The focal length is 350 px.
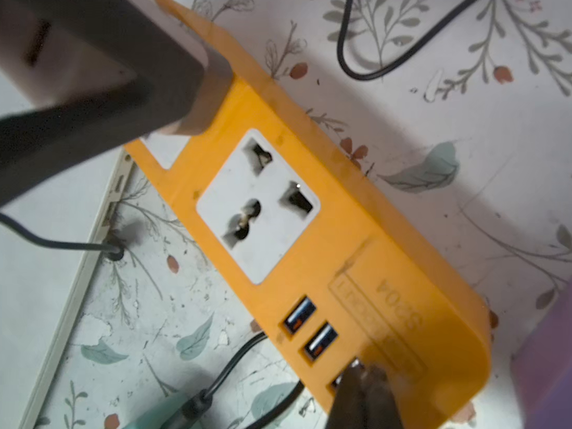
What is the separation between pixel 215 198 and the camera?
0.413 ft

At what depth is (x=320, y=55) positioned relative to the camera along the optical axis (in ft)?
0.433

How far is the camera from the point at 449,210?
110 millimetres

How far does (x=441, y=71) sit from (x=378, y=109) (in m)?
0.025

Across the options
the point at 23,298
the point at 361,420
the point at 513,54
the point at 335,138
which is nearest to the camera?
the point at 361,420

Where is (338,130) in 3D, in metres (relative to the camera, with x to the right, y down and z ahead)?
(0.020, -0.030, 0.130)

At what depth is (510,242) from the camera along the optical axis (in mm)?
101

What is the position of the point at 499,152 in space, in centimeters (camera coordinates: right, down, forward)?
(6.9, -1.9, 10.1)

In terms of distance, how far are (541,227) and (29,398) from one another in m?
0.246

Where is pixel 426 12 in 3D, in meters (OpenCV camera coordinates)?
(0.049, -0.066, 0.110)

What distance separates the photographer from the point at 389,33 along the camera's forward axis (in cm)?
11.8

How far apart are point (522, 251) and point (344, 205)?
6.0cm

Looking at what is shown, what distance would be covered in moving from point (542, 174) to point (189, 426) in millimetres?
158

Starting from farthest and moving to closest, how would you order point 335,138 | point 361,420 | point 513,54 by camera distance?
point 335,138 → point 513,54 → point 361,420

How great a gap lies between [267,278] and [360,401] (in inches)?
1.86

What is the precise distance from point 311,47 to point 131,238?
120 mm

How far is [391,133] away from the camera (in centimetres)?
12.0

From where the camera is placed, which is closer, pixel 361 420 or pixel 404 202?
pixel 361 420

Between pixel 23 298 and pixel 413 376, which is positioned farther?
pixel 23 298

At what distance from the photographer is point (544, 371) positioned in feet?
0.261

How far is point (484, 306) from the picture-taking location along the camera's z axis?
10.2cm

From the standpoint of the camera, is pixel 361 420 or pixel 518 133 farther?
pixel 518 133

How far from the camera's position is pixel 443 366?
90 millimetres
